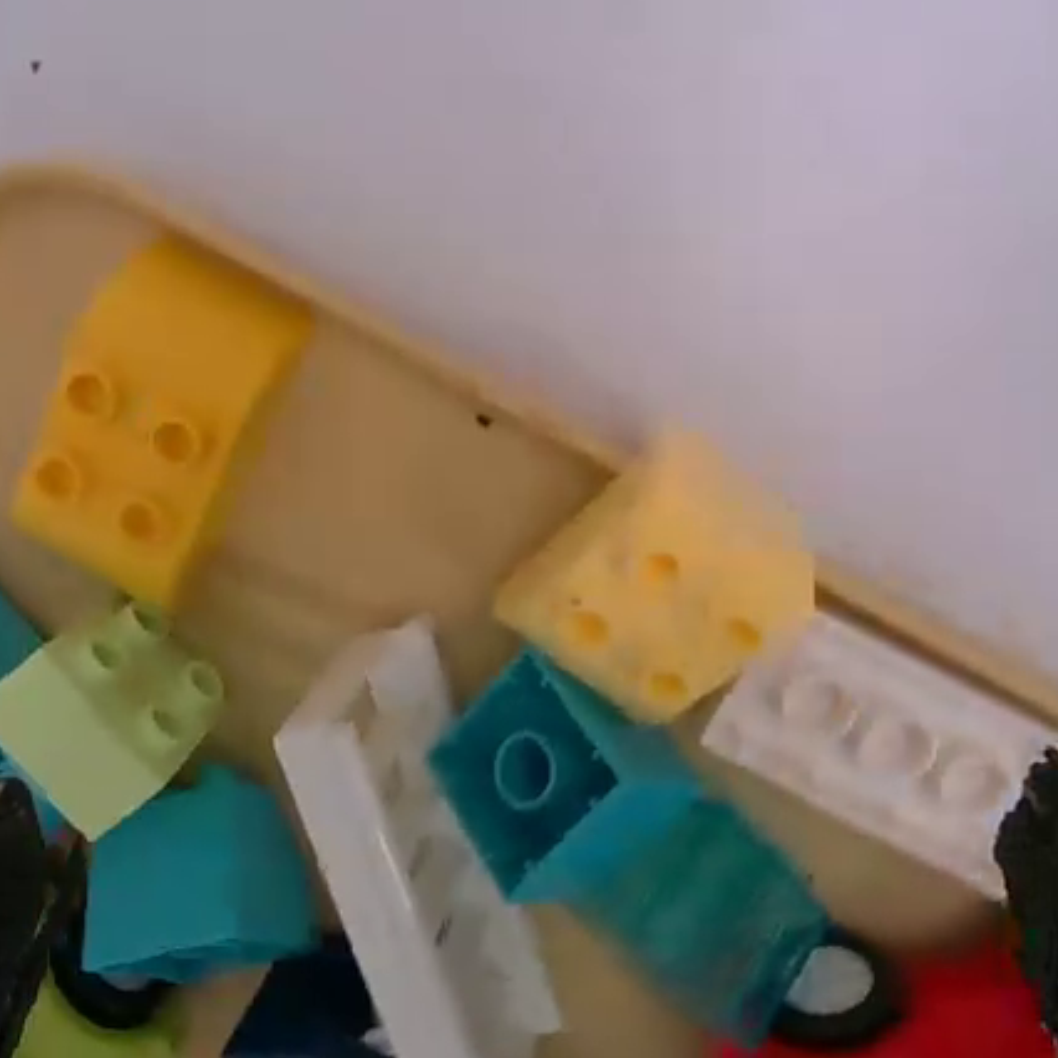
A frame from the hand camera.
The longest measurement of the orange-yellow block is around 5.8 centimeters.
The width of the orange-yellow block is 3.3 centimeters.
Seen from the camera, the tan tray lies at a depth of 17.4 centimeters.
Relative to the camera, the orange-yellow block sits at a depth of 16.1 centimeters.
